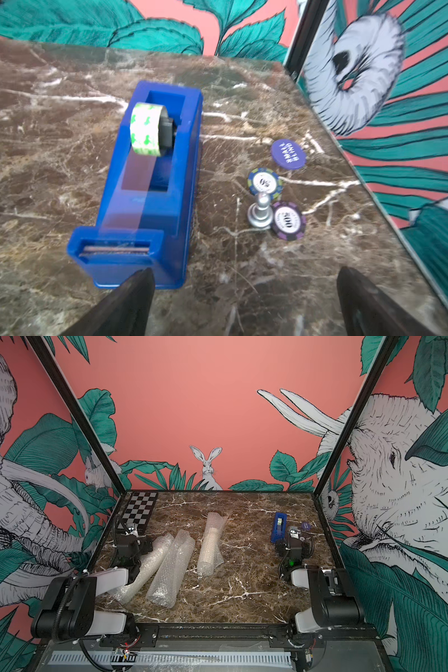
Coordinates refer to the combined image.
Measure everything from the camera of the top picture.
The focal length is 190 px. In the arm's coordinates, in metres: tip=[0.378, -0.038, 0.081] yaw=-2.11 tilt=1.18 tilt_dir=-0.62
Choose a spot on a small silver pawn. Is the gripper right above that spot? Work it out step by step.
Small silver pawn: pixel (260, 214)
Spot straight below the gripper: (226, 302)
Gap right in the image ≈ 0.026 m
Gap up in the image ≈ 0.064 m
Image right, in the arm's axes = (cos(yaw), sin(yaw)) = (cos(-2.11), sin(-2.11)) = (-0.513, -0.858)
Image up, in the arm's axes = (-sin(yaw), cos(yaw)) = (0.858, -0.513)
Move = gap right · image right + gap up · image up = 0.026 · (-0.513, -0.858) + 0.064 · (0.858, -0.513) = (0.042, -0.055) m
Goal = tip + move = (0.378, -0.038) + (0.042, -0.055) = (0.420, -0.093) m
Length of the move = √(0.042² + (-0.055)²) = 0.069 m
Lined up (within 0.02 m)? 0.069 ≥ 0.02, so no
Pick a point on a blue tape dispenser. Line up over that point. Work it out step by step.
Blue tape dispenser: pixel (147, 186)
Spot straight below the gripper: (226, 302)
Gap right in the image ≈ -0.065 m
Gap up in the image ≈ 0.054 m
Image right, in the arm's axes = (cos(yaw), sin(yaw)) = (cos(-2.11), sin(-2.11)) = (-0.513, -0.858)
Image up, in the arm's axes = (-sin(yaw), cos(yaw)) = (0.858, -0.513)
Move = gap right · image right + gap up · image up = -0.065 · (-0.513, -0.858) + 0.054 · (0.858, -0.513) = (0.080, 0.028) m
Goal = tip + move = (0.378, -0.038) + (0.080, 0.028) = (0.458, -0.010) m
Length of the move = √(0.080² + 0.028²) = 0.085 m
Lined up already (within 0.02 m)? 0.085 ≥ 0.02, so no
